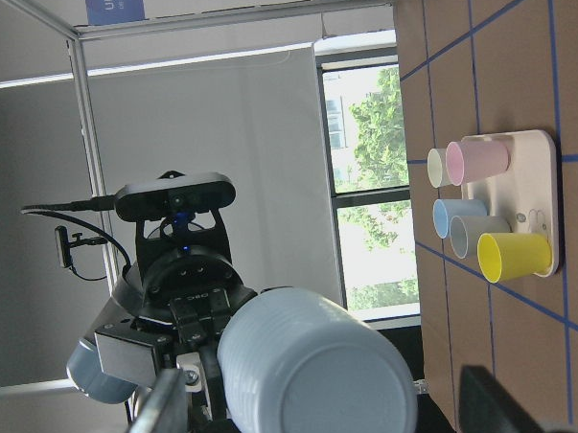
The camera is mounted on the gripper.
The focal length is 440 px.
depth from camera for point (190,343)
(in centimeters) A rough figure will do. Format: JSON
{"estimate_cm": 24}
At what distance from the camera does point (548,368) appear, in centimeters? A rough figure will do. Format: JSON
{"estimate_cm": 71}
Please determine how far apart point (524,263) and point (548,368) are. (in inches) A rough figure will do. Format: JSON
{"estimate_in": 8}
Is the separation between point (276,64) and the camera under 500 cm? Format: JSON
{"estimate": true}
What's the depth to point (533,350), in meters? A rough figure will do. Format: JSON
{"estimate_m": 0.75}
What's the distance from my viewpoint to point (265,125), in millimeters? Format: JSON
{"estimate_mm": 2272}
